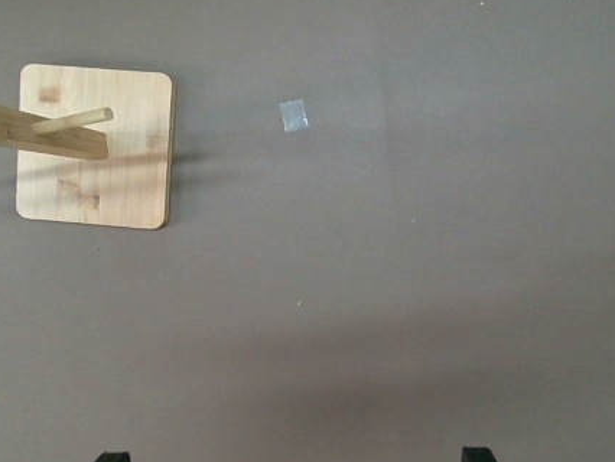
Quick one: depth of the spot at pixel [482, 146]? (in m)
About 0.556 meters.

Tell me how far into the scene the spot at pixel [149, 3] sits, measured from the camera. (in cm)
About 58.8 centimeters.

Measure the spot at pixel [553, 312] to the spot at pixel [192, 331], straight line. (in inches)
About 14.8 inches.

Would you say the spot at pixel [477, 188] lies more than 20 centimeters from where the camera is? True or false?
True.

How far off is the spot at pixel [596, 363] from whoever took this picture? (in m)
About 0.550 meters.

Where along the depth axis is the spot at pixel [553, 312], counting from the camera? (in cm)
About 55.3 centimeters.

